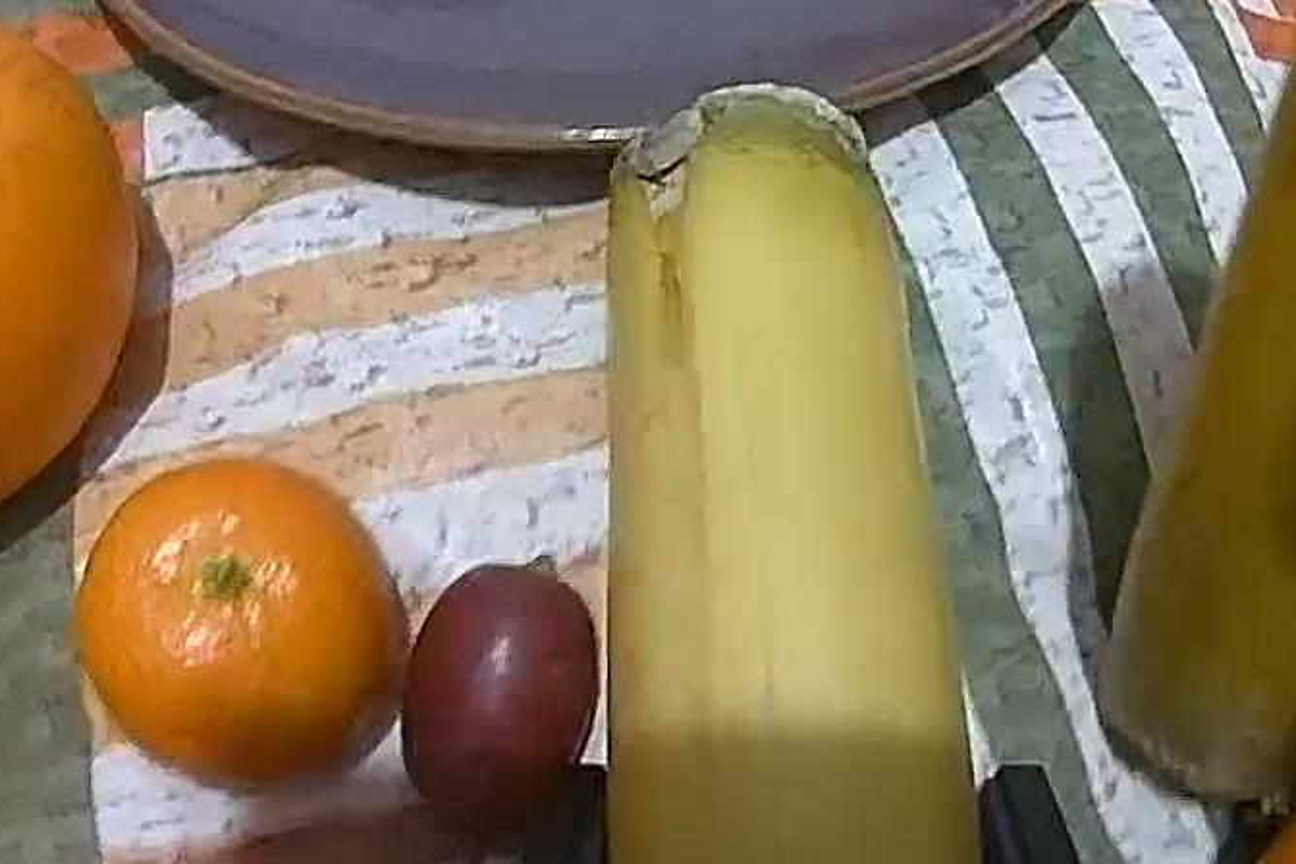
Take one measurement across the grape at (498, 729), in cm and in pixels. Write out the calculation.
True size ≈ 2.7 cm
Edges: (494, 830), (507, 566)
Apparent size = sqrt((507 - 494)^2 + (830 - 566)^2) = 264 px
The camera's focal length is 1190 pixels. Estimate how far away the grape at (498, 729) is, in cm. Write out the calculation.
Depth = focal length * true size / apparent size = 1190 * 2.7 / 264 = 12.2 cm
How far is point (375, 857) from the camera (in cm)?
11.3
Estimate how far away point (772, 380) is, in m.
0.11
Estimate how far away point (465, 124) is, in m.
0.15
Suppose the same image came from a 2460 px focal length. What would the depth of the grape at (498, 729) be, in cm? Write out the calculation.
Depth = focal length * true size / apparent size = 2460 * 2.7 / 264 = 25.2 cm
